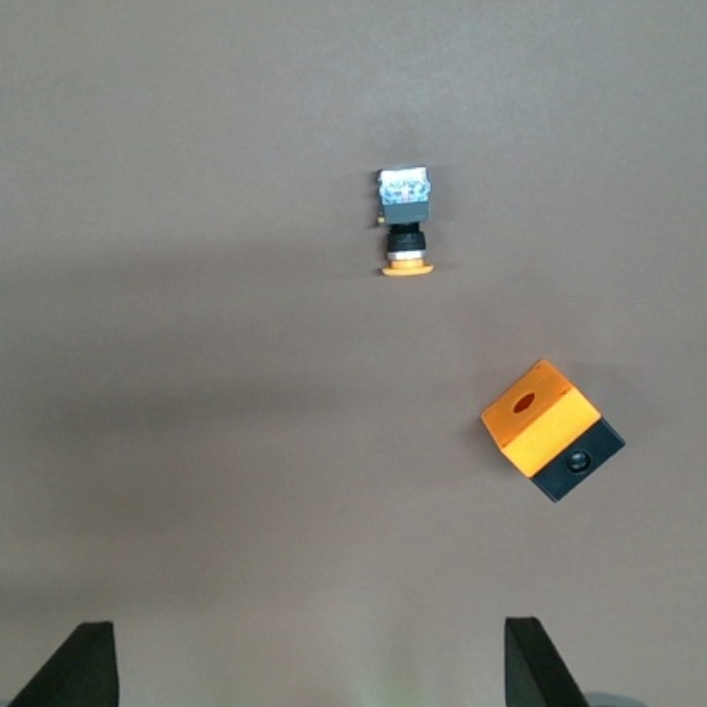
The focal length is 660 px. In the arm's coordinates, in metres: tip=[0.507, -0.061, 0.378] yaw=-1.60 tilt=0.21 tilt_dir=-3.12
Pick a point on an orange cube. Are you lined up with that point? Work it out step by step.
Orange cube: at (550, 426)
Where the gripper would land: (330, 314)
Error right in the image ≈ 0.160 m
Error up in the image ≈ -0.069 m
Image right, in the arm's axes = (cos(yaw), sin(yaw)) = (cos(-1.60), sin(-1.60)) = (-0.029, -1.000)
Image up, in the arm's axes = (-sin(yaw), cos(yaw)) = (1.000, -0.029)
Move = error right × image right + error up × image up = 0.160 × (-0.029, -1.000) + (-0.069) × (1.000, -0.029) = (-0.074, -0.158) m
New position = tip + move = (0.507, -0.061) + (-0.074, -0.158) = (0.433, -0.219) m
Distance to move = √((-0.074)² + (-0.158)²) = 0.174 m
Lined up (within 0.02 m)? 0.174 ≥ 0.02, so no
